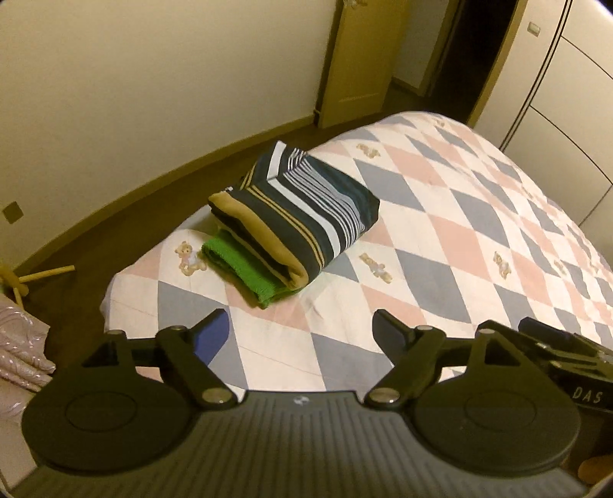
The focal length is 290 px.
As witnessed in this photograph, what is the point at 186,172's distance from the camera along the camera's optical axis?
1430 millimetres

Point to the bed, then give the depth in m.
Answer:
(479, 238), 0.626 m

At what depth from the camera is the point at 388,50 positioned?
67.49 inches

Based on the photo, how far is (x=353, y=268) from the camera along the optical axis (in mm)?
538

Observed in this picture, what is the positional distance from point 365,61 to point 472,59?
5.932 feet

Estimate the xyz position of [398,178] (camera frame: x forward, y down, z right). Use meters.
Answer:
(0.713, -0.172, 0.255)

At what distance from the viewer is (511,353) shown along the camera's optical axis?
0.069m

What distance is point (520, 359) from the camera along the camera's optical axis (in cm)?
6.5

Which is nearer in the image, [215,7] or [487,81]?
[215,7]

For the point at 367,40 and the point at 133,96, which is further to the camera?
the point at 367,40

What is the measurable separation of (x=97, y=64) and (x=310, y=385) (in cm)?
120.9

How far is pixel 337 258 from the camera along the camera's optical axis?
54.5cm

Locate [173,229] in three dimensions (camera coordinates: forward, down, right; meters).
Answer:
(1.224, -0.064, -0.595)

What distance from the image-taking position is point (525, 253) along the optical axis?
643mm

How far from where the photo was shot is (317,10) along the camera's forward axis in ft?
4.000

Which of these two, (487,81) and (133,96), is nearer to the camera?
(133,96)

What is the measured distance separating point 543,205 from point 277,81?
4.945 ft

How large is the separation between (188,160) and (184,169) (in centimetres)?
5.4
